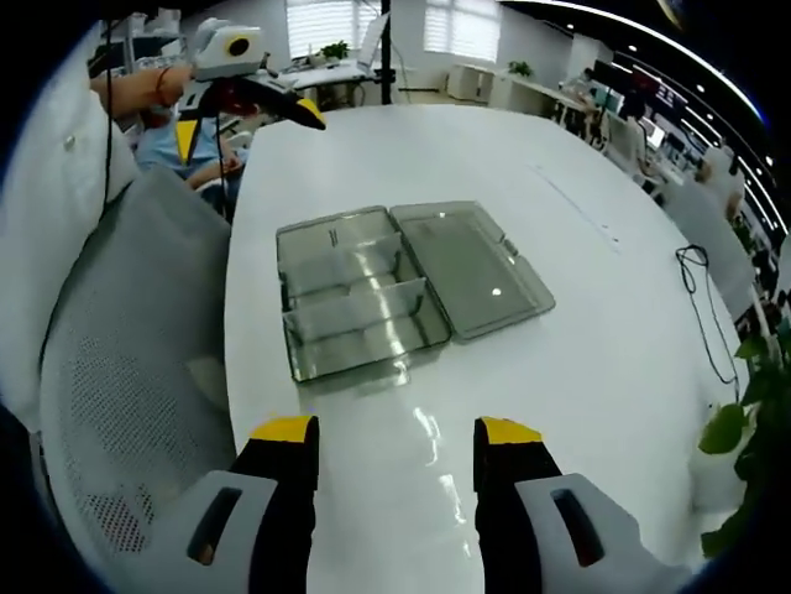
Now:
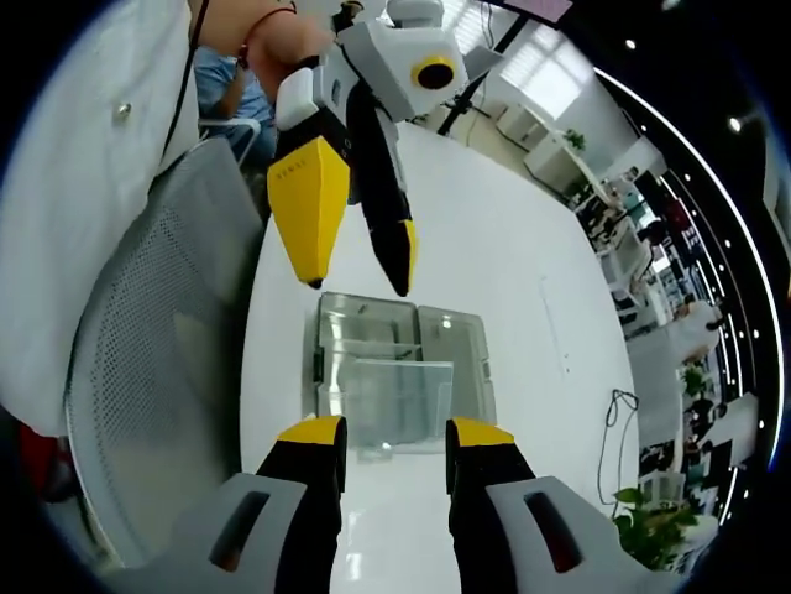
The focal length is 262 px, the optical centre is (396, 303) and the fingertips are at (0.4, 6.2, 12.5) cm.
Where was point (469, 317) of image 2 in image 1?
[459, 204]
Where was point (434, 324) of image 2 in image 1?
[420, 223]
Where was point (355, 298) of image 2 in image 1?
[315, 225]
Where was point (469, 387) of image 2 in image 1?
[495, 272]
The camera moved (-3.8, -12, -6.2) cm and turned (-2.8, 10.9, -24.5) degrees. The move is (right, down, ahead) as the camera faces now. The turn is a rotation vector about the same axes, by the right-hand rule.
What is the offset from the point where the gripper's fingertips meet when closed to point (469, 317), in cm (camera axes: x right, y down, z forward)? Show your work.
Same point in image 1: (459, 204)
Lens distortion: small
Without the rotation = (459, 204) rotated by (2.8, -10.9, 24.5) degrees = (447, 218)
Shift in y = 218 - 317 = -99 px
Pixels from centre = 218 - 303 = -85 px
Depth = (focal length * move down - pixels from centre * move ahead) / shift = (262 * (-12) - (-85) * (-6.2)) / (-99) = (-3144 - 527) / (-99) = -3671 / (-99) = 37.1 cm
Right of the camera: about 10.6 cm
Down from the camera: about 2.1 cm
From the fingertips = (right, down, depth) - fingertips = (10.6, 2.1, 37.1) - (0.4, 6.2, 12.5) = (10.2, -4.1, 24.6) cm
Between the fingers? no
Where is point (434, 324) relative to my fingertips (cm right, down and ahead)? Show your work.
Same point in image 1: (420, 223)
Lens distortion: small
Without the rotation = (420, 223) rotated by (2.8, -10.9, 24.5) degrees = (405, 217)
Shift in y = 217 - 324 = -107 px
Pixels from centre = 217 - 303 = -86 px
Depth = (focal length * move down - pixels from centre * move ahead) / shift = (262 * (-12) - (-86) * (-6.2)) / (-107) = (-3144 - 533.2) / (-107) = -3677.2 / (-107) = 34.4 cm
Right of the camera = (x - centre x) * depth / focal length = (434 - 396) * 34.4 / 262 = 5.0 cm
Down from the camera = (y - centre y) * depth / focal length = (324 - 303) * 34.4 / 262 = 2.8 cm
From the fingertips = (right, down, depth) - fingertips = (5.0, 2.8, 34.4) - (0.4, 6.2, 12.5) = (4.6, -3.4, 21.9) cm
Between the fingers? no
